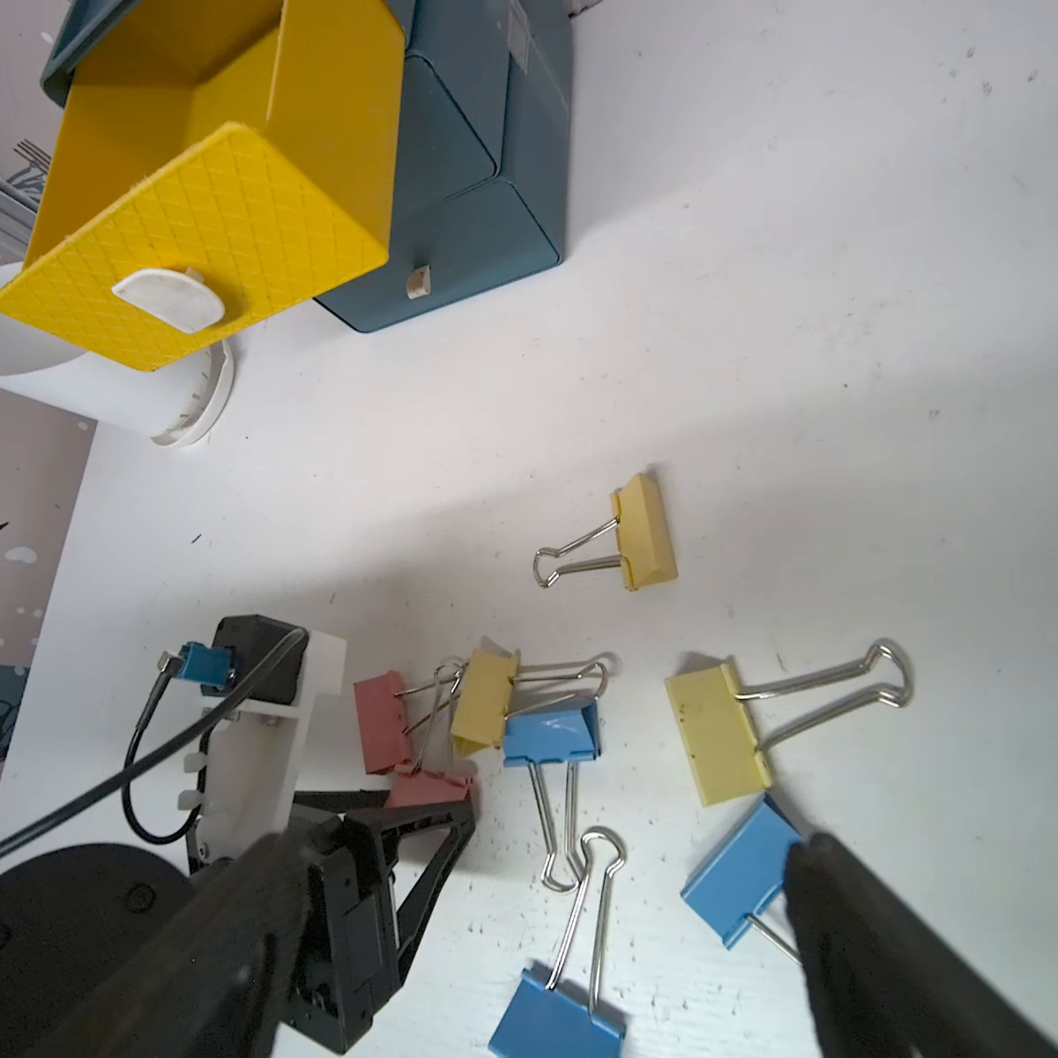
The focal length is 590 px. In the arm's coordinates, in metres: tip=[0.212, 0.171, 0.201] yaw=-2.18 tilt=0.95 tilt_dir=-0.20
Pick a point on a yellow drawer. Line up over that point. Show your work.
Yellow drawer: at (223, 167)
Spot straight below the gripper: (755, 813)
Gap right in the picture: about -0.115 m
Gap up in the picture: about 0.191 m
Picture right, in the arm's axes = (cos(yaw), sin(yaw)) = (cos(-2.18), sin(-2.18)) = (-0.572, -0.820)
Picture up, in the arm's axes = (-sin(yaw), cos(yaw)) = (0.820, -0.572)
Move = gap right * picture right + gap up * picture up = -0.115 * (-0.572, -0.820) + 0.191 * (0.820, -0.572) = (0.222, -0.015) m
Goal = tip + move = (0.212, 0.171) + (0.222, -0.015) = (0.434, 0.156) m
Length of the move = sqrt(0.222^2 + (-0.015)^2) = 0.223 m
Already lined up (within 0.02 m)? 0.223 >= 0.02, so no
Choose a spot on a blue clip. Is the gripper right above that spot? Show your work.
Blue clip: at (734, 883)
Spot straight below the gripper: (755, 813)
Gap right in the picture: about -0.012 m
Gap up in the picture: about -0.024 m
Picture right, in the arm's axes = (cos(yaw), sin(yaw)) = (cos(-2.18), sin(-2.18)) = (-0.572, -0.820)
Picture up, in the arm's axes = (-sin(yaw), cos(yaw)) = (0.820, -0.572)
Move = gap right * picture right + gap up * picture up = -0.012 * (-0.572, -0.820) + (-0.024) * (0.820, -0.572) = (-0.013, 0.024) m
Goal = tip + move = (0.212, 0.171) + (-0.013, 0.024) = (0.199, 0.195) m
Length of the move = sqrt((-0.013)^2 + 0.024^2) = 0.027 m
Lined up (within 0.02 m)? 0.027 >= 0.02, so no
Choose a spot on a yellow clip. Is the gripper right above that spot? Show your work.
Yellow clip: at (646, 563)
Spot straight below the gripper: (755, 813)
Gap right in the picture: about -0.040 m
Gap up in the picture: about 0.105 m
Picture right, in the arm's axes = (cos(yaw), sin(yaw)) = (cos(-2.18), sin(-2.18)) = (-0.572, -0.820)
Picture up, in the arm's axes = (-sin(yaw), cos(yaw)) = (0.820, -0.572)
Move = gap right * picture right + gap up * picture up = -0.040 * (-0.572, -0.820) + 0.105 * (0.820, -0.572) = (0.109, -0.027) m
Goal = tip + move = (0.212, 0.171) + (0.109, -0.027) = (0.321, 0.144) m
Length of the move = sqrt(0.109^2 + (-0.027)^2) = 0.112 m
Lined up (within 0.02 m)? 0.112 >= 0.02, so no
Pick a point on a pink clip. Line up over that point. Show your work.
Pink clip: at (388, 751)
Spot straight below the gripper: (755, 813)
Gap right in the picture: about -0.199 m
Gap up in the picture: about 0.025 m
Picture right, in the arm's axes = (cos(yaw), sin(yaw)) = (cos(-2.18), sin(-2.18)) = (-0.572, -0.820)
Picture up, in the arm's axes = (-sin(yaw), cos(yaw)) = (0.820, -0.572)
Move = gap right * picture right + gap up * picture up = -0.199 * (-0.572, -0.820) + 0.025 * (0.820, -0.572) = (0.134, 0.149) m
Goal = tip + move = (0.212, 0.171) + (0.134, 0.149) = (0.346, 0.320) m
Length of the move = sqrt(0.134^2 + 0.149^2) = 0.200 m
Already lined up (within 0.02 m)? 0.200 >= 0.02, so no
